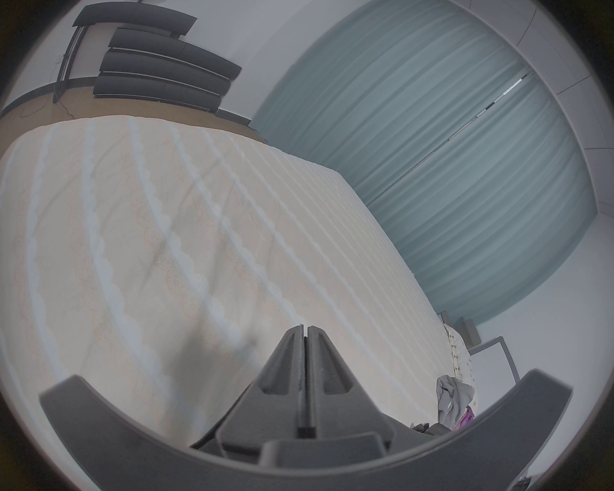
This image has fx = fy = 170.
1. farther from camera: the point at (310, 204) or the point at (262, 224)?
A. the point at (310, 204)
B. the point at (262, 224)
A.
2. farther from camera: the point at (374, 226) or the point at (172, 170)?
A. the point at (374, 226)
B. the point at (172, 170)
A.
3. farther from camera: the point at (230, 148) or the point at (334, 320)?
A. the point at (334, 320)
B. the point at (230, 148)
B.
4. Need depth of the point at (316, 138) from the camera.
A. 64 centimetres
B. 140 centimetres
C. 29 centimetres
B.
5. distance the point at (172, 170) and the point at (230, 148)
A. 10 centimetres
B. 32 centimetres
C. 18 centimetres
D. 57 centimetres
C.
6. Can you measure the point at (262, 224) to the point at (310, 204)?
A. 34 centimetres
B. 12 centimetres
C. 21 centimetres
D. 57 centimetres
C.
7. For the log: distance between the point at (374, 226) and the point at (316, 138)?
A. 510 centimetres
B. 234 centimetres
C. 108 centimetres
C.
